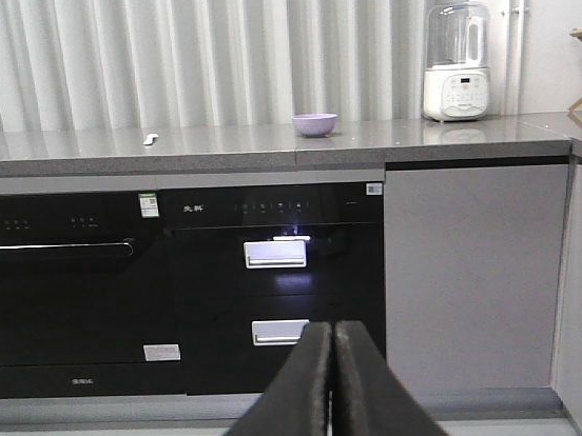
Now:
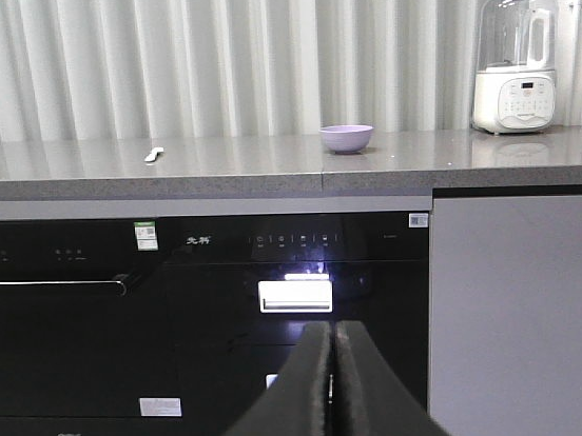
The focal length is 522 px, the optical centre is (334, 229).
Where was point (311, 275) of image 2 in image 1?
[288, 236]
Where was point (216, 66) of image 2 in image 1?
[199, 65]
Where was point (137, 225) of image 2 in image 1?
[141, 196]
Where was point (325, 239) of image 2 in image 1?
[298, 206]
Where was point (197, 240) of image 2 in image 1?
[192, 208]
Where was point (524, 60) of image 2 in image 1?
[463, 59]
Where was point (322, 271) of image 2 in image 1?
[296, 232]
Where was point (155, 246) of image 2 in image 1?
[157, 214]
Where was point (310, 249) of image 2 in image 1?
[286, 214]
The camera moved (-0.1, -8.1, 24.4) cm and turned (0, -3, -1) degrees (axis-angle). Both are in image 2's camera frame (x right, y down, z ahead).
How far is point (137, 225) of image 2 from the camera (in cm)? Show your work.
In image 1: (141, 196)
Lens distortion: small
With the camera's turn undone = (141, 196) rotated by (0, 3, 1) degrees = (172, 194)
Parallax in x = 172 - 137 = 35 px
Pixels from centre = 172 - 334 = -162 px
Depth = (focal length * move right - pixels from centre * move ahead) / parallax = (522 * (-0.1) - (-162) * 24.4) / 35 = (-52.2 - (-3952.8)) / 35 = 3900.6 / 35 = 111.4 cm
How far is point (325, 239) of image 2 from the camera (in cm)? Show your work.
In image 1: (298, 206)
Lens distortion: small
With the camera's turn undone = (298, 206) rotated by (0, 3, 1) degrees = (326, 206)
Parallax in y = 206 - 239 = -33 px
Pixels from centre = 206 - 229 = -23 px
Depth = (focal length * move down - pixels from centre * move ahead) / parallax = (522 * (-8.1) - (-23) * 24.4) / (-33) = (-4228.2 - (-561.2)) / (-33) = -3667 / (-33) = 111.1 cm
